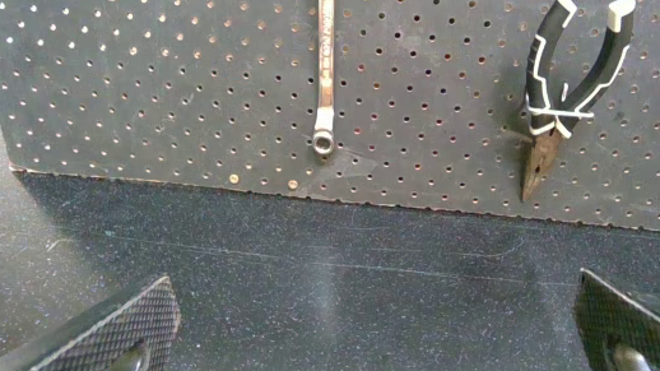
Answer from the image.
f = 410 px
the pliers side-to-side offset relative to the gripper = right: 119 millimetres
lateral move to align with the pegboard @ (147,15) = left: 186 millimetres
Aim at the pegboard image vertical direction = up
